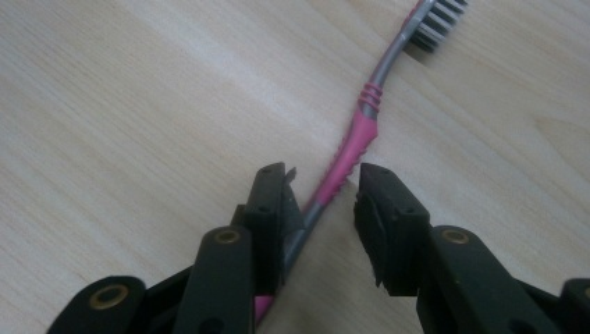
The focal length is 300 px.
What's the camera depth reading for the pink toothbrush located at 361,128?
12.5 cm.
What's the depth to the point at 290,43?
13.4 cm.
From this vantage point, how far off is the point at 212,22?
13.7 cm.
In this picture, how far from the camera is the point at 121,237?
12.4 cm.
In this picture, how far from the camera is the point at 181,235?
12.4 cm.
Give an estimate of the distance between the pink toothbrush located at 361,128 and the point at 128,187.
10.0 cm.
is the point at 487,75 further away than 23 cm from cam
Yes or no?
No.
